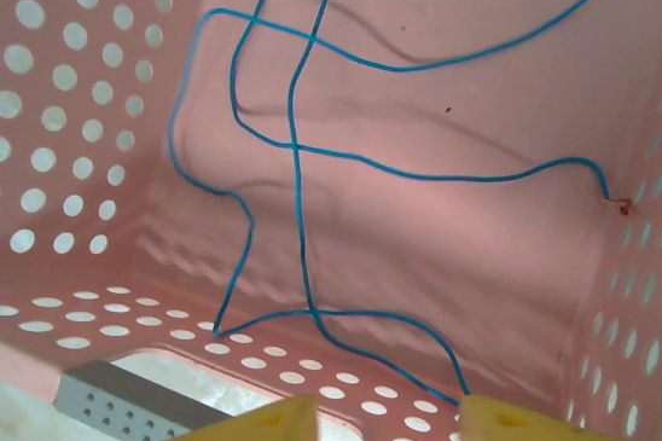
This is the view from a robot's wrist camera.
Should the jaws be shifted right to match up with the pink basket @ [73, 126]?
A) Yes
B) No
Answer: B) No
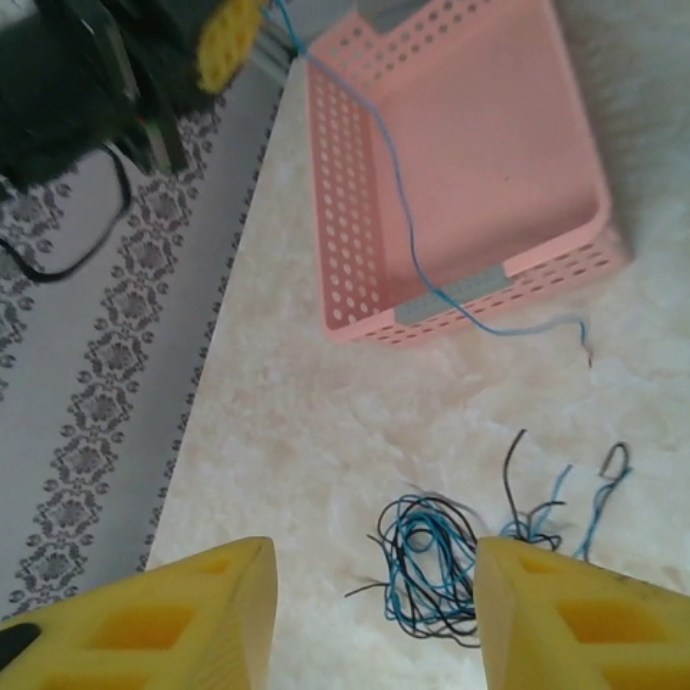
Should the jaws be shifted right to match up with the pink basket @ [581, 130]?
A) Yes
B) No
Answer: A) Yes
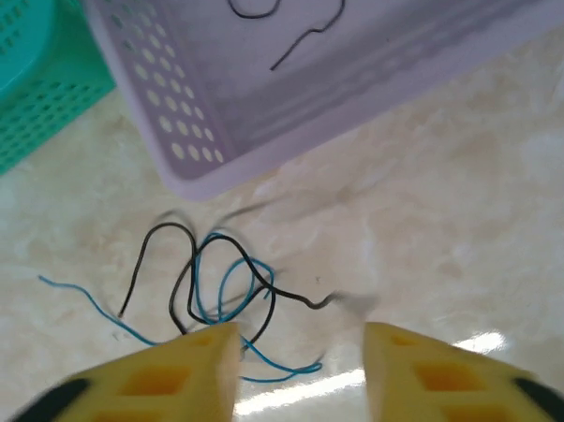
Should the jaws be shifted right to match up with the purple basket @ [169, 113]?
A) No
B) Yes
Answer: A) No
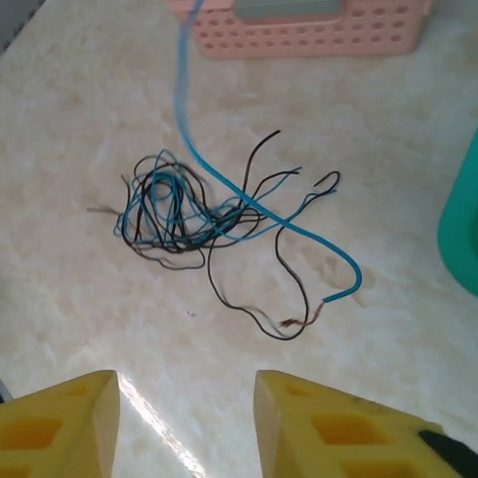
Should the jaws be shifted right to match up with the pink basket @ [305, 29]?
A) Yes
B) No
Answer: A) Yes
